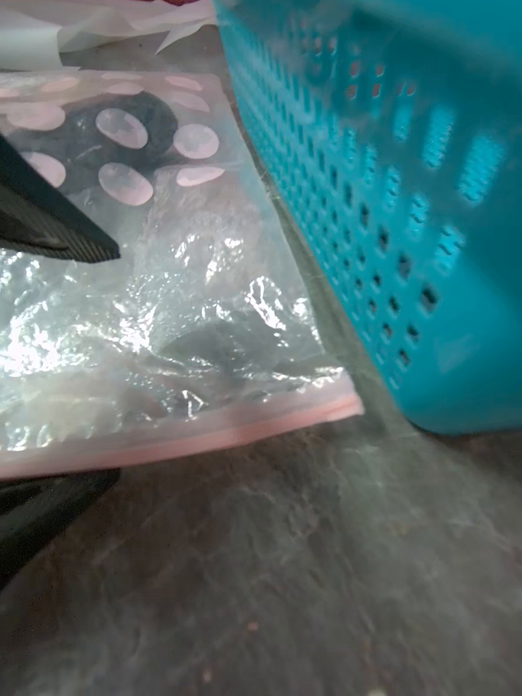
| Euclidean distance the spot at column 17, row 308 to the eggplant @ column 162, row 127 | 16 centimetres |
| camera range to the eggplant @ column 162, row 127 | 21 centimetres |
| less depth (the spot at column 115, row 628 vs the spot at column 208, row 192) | The spot at column 115, row 628 |
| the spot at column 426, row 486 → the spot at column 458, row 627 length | 4 centimetres |
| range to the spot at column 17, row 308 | 13 centimetres |
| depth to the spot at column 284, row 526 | 9 centimetres |
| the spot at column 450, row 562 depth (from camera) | 9 centimetres |
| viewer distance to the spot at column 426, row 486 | 10 centimetres |
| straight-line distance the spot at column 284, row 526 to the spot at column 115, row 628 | 5 centimetres |
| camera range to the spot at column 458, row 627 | 8 centimetres |
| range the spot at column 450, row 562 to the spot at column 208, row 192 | 20 centimetres |
